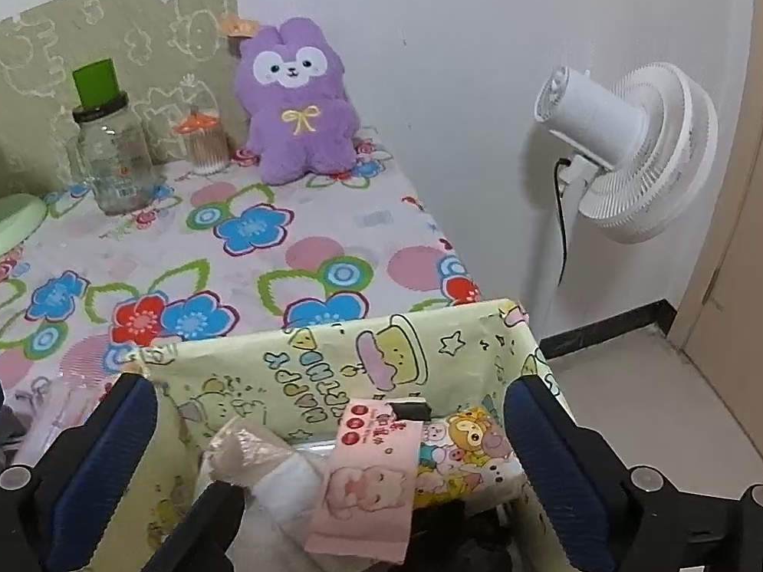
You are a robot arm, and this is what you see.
Q1. If the pink cartoon packet at 364,509 were shoved sideways into the white fan, which side of the pink cartoon packet at 364,509 would take the hit, left or right, as the camera sees it?
A1. Right.

Q2. Scanning the photo from top to bottom, which of the pink cartoon packet at 364,509 or the purple plush rabbit would you reach first?
A2. The purple plush rabbit.

Q3. Is the white fan lost if only the left half of the frame is kept?
A3. Yes.

Q4. Would a computed width ratio of the purple plush rabbit over the pink cartoon packet at 364,509 below one be a mistake?
A4. Yes.

Q5. If claim one is that the purple plush rabbit is narrower than the pink cartoon packet at 364,509 and claim two is that the purple plush rabbit is wider than the pink cartoon packet at 364,509, which is mistaken, claim one or claim two?
A5. Claim one.

Q6. Towing the white fan and the pink cartoon packet at 364,509 away from the lens together, is the white fan the trailing one?
A6. No.

